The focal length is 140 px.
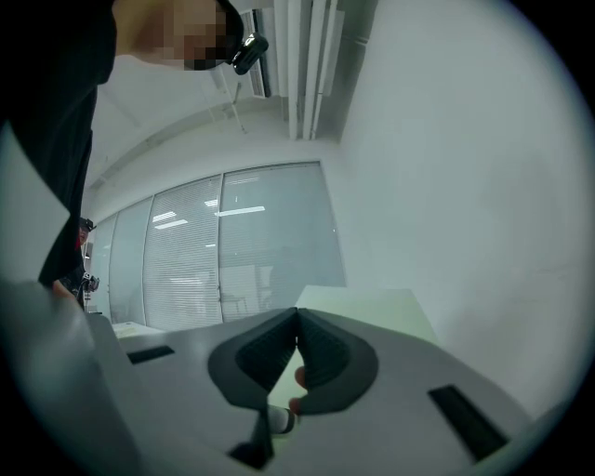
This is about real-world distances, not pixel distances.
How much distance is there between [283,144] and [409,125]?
1.32 metres

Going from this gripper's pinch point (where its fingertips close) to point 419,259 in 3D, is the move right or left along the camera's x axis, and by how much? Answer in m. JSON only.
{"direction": "right", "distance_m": 0.621}

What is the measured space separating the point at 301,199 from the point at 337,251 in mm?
574

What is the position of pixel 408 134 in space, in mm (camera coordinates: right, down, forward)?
(558, -530, 512)

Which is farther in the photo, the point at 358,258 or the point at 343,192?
the point at 343,192

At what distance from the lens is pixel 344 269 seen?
1123 mm

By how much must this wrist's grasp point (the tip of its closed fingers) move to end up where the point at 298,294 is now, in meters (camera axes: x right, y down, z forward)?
(0.003, 0.399, 0.976)

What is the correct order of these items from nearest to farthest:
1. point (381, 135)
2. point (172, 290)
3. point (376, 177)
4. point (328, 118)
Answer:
point (381, 135), point (376, 177), point (172, 290), point (328, 118)

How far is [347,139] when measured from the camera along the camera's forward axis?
48.34 inches

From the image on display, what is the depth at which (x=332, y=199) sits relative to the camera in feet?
4.20

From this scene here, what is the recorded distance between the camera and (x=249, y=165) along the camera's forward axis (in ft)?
4.45

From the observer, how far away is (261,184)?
132.5cm

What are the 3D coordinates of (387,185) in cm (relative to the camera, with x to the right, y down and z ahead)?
(56.3, -33.7, 78.7)

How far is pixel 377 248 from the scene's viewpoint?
99.1cm

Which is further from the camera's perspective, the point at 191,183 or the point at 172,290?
the point at 191,183

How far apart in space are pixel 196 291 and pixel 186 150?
1878mm

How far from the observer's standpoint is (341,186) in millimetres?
1321

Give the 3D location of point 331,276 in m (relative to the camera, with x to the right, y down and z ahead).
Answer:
(0.264, 0.319, 1.121)

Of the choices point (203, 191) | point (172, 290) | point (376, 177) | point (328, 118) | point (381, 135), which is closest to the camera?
point (381, 135)

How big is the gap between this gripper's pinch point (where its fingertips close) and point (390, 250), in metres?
0.95

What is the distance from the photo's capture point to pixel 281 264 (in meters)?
1.14

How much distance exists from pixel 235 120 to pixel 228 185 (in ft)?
3.98

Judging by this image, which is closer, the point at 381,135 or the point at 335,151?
the point at 381,135

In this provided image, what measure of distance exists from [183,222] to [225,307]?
96.1cm

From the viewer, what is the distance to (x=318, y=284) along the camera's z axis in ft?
3.62

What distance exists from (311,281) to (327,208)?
0.66 meters

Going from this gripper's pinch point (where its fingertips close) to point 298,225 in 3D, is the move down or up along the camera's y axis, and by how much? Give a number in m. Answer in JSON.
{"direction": "up", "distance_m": 0.163}
